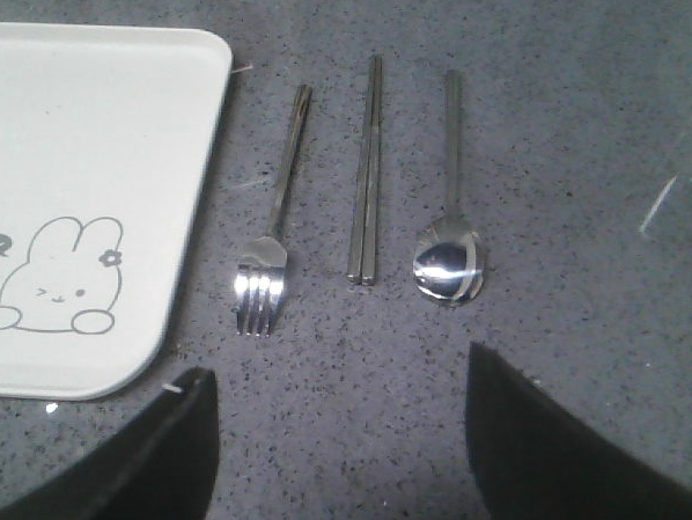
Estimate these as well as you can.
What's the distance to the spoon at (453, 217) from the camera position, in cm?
31.3 cm
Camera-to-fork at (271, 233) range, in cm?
30.6 cm
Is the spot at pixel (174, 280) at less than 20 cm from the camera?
No
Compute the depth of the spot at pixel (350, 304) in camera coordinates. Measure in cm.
28.6 cm
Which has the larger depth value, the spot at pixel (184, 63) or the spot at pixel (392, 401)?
The spot at pixel (184, 63)
